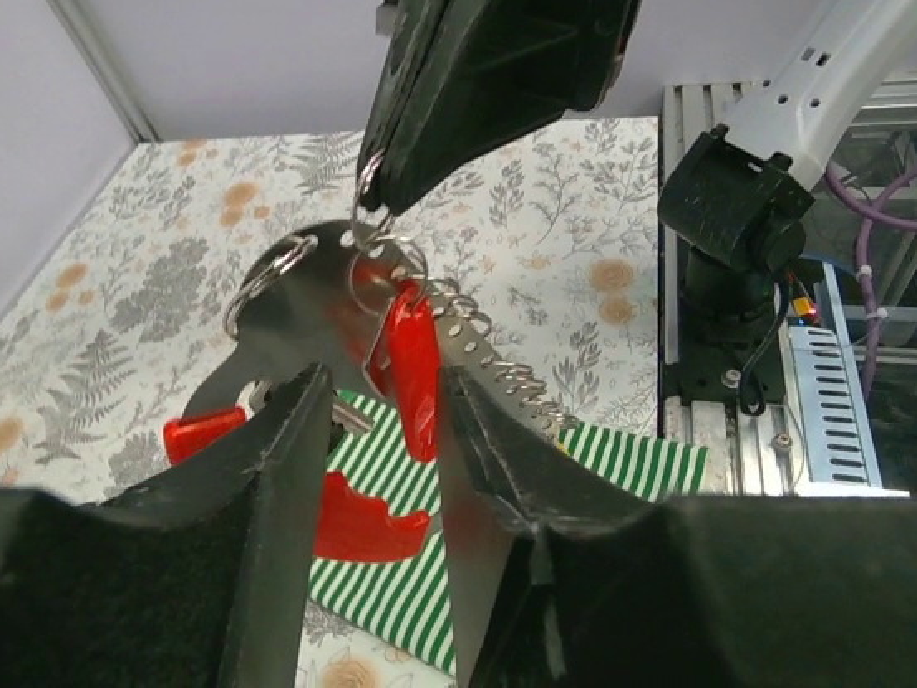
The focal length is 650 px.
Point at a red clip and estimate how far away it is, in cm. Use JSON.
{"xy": [186, 438], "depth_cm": 15.4}
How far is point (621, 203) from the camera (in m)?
0.63
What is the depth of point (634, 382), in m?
0.50
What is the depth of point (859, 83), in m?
0.39
